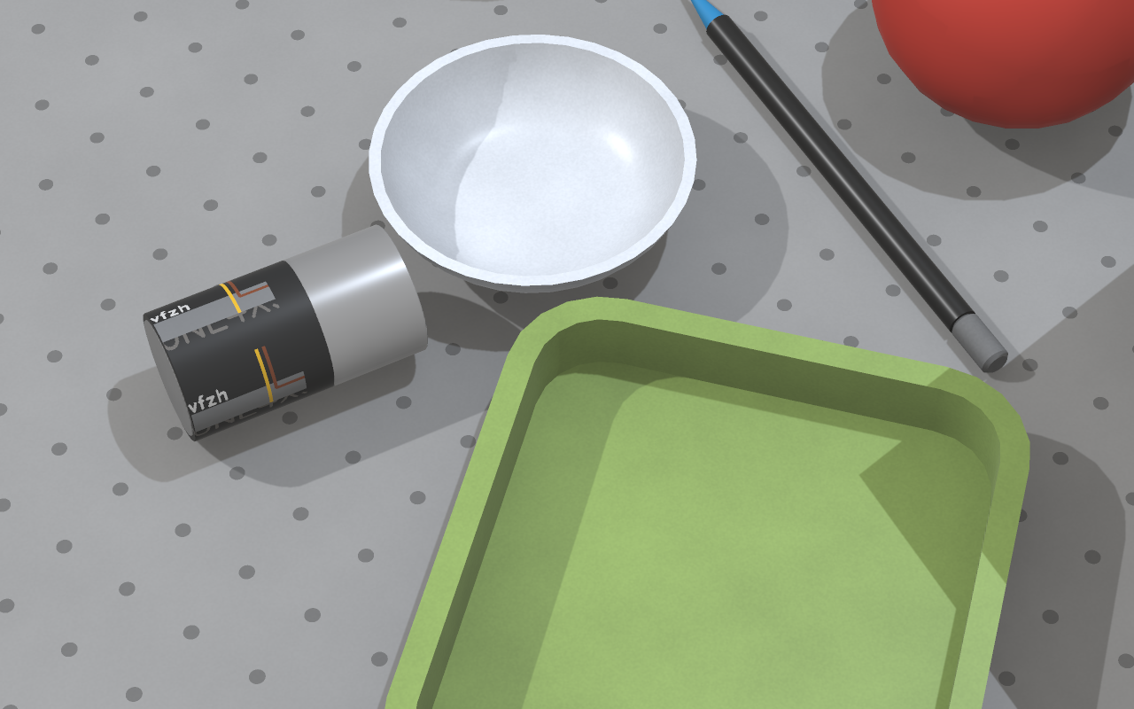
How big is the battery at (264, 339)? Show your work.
True span ≈ 6.4 cm
Opposite edges: (162, 380), (412, 281)
Span in the image = √((412 - 162)² + (380 - 281)²) = 269 px
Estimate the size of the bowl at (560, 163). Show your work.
True span ≈ 8.2 cm
Opposite edges: (369, 163), (695, 163)
Span in the image = 695 - 369 = 326 px
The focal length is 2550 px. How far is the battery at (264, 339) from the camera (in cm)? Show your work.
Depth = focal length · true span / span in the image = 2550 · 6.4 / 269 = 60.7 cm
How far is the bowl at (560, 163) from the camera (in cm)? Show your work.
Depth = focal length · true span / span in the image = 2550 · 8.2 / 326 = 64.1 cm
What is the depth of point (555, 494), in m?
0.606
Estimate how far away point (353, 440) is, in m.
0.619
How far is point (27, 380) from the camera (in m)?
0.630
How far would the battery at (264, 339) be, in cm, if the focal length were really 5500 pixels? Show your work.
Depth = focal length · true span / span in the image = 5500 · 6.4 / 269 = 130.9 cm
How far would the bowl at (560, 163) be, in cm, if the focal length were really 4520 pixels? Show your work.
Depth = focal length · true span / span in the image = 4520 · 8.2 / 326 = 113.7 cm
